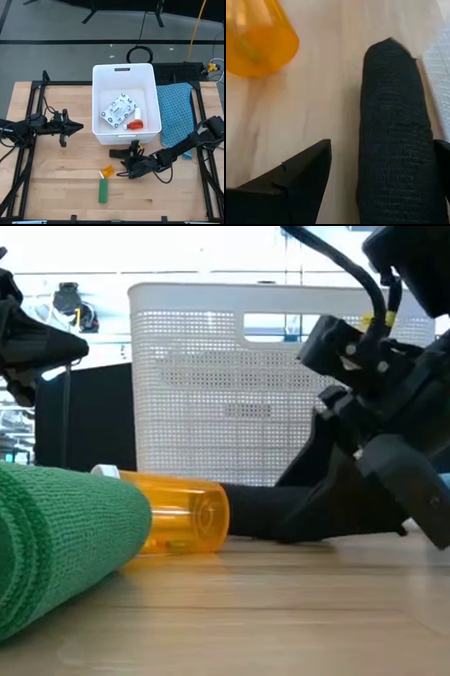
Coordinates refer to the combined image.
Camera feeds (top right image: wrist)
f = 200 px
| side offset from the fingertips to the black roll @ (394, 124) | 0.2 inches to the right. |
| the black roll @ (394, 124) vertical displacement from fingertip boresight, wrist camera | 0.7 inches up. |
